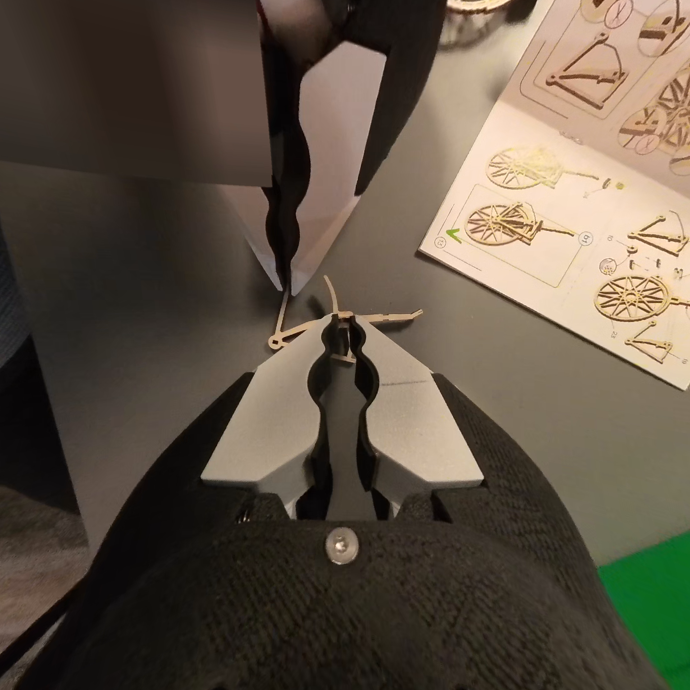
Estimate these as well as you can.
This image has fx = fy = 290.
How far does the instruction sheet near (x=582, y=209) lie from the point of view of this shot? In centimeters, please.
roughly 15.4 centimeters
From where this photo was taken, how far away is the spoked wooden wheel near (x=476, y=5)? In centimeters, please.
roughly 13.9 centimeters
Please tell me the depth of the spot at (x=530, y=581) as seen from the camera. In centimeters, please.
roughly 4.6 centimeters
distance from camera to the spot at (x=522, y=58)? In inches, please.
roughly 5.5 inches
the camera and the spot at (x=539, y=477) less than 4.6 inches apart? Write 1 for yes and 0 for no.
1
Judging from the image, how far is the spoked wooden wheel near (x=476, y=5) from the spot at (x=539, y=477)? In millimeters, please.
roughly 208 millimeters
